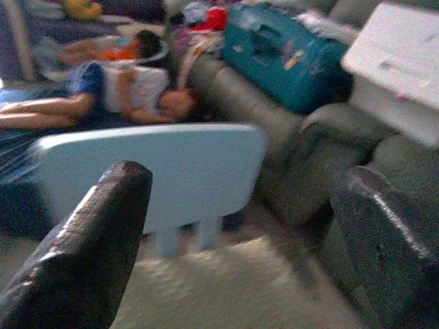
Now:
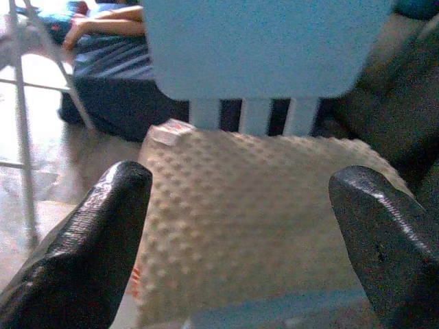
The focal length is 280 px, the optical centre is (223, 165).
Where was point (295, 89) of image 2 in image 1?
[201, 213]
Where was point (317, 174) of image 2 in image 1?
[225, 296]
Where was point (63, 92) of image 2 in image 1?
out of view
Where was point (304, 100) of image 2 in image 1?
[209, 220]
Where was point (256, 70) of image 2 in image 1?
[164, 210]
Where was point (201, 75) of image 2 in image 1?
hidden
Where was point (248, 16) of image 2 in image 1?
[152, 175]
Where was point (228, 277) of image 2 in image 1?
out of view
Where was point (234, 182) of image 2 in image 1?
[151, 326]
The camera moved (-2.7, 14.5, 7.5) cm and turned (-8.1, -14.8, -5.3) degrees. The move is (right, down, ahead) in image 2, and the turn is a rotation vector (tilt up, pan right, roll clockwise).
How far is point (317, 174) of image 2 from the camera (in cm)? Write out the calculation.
Same point in image 1: (225, 296)
Lens distortion: small
With the camera's turn undone = (225, 296) rotated by (8.1, 14.8, 5.3) degrees = (287, 256)
Disparity in y = 256 − 174 = 82 px
Pixels from centre = 256 − 165 = 91 px
Depth = (focal length × move down − pixels from centre × move ahead) / disparity = (280 × 14.5 − 91 × 7.5) / 82 = (4060 − 682.5) / 82 = 3377.5 / 82 = 41.2 cm
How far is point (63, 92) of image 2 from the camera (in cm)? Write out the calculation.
Same point in image 1: out of view, so can't triangulate
Depth by eye ≈ 82.5 cm
